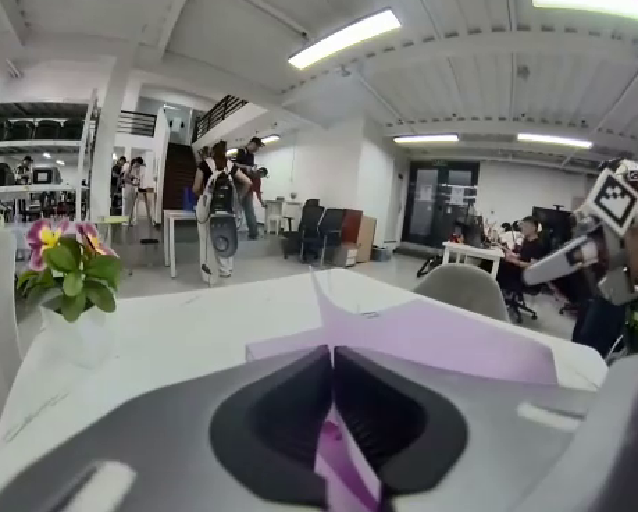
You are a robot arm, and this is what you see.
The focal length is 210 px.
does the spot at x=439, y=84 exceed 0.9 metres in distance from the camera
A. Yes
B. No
A
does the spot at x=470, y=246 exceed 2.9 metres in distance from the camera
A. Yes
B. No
B
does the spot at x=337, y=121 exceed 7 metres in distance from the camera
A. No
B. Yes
A
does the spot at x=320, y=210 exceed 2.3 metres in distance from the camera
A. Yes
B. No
A
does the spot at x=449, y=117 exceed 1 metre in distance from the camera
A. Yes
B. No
A
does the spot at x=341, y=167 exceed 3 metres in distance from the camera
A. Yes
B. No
A
